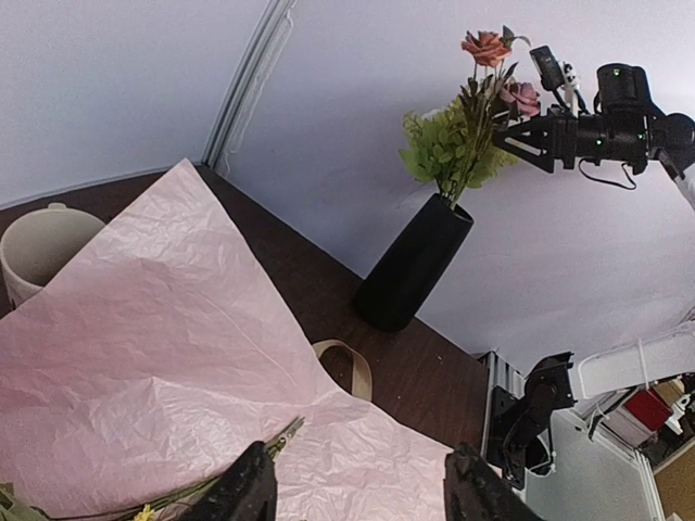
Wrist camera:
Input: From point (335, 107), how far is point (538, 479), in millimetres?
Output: 713
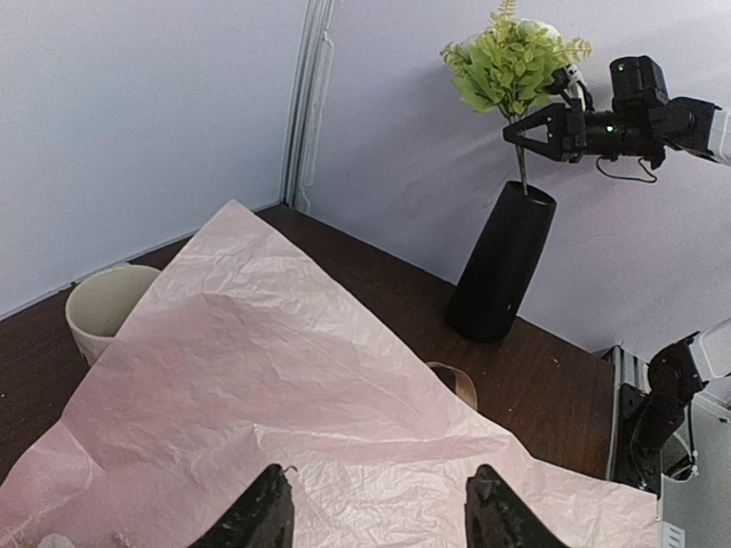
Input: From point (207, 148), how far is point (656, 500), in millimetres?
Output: 811
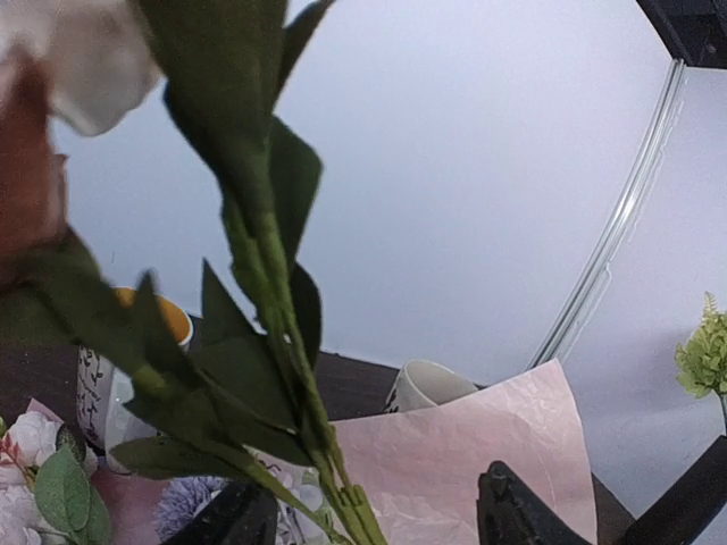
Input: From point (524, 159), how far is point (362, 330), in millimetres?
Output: 418
